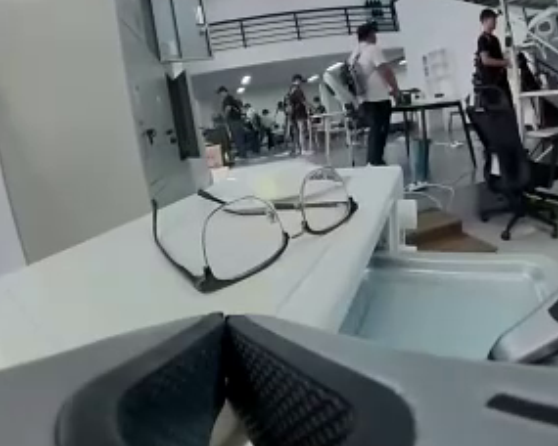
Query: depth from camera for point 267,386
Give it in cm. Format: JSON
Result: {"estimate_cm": 8.9}
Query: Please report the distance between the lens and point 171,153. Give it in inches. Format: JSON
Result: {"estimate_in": 40.6}
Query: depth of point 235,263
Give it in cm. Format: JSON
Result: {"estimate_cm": 17.7}
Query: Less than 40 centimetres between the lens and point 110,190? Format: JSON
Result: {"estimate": false}
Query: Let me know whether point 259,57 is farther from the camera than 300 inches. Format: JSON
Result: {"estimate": false}
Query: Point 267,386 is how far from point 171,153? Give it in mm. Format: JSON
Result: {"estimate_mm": 1068}
